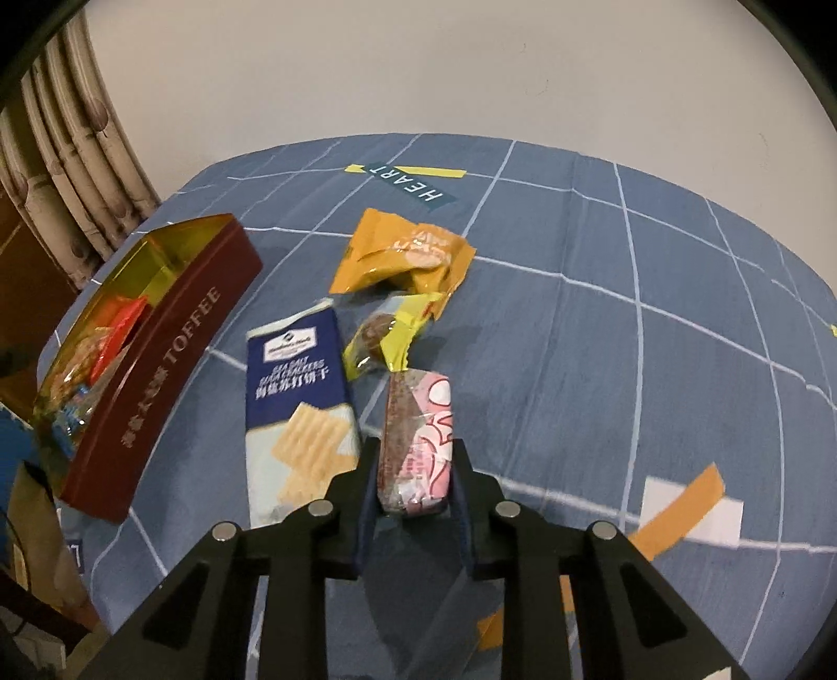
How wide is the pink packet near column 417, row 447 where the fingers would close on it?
0.9 inches
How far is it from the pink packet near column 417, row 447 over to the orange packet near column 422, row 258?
4.1 inches
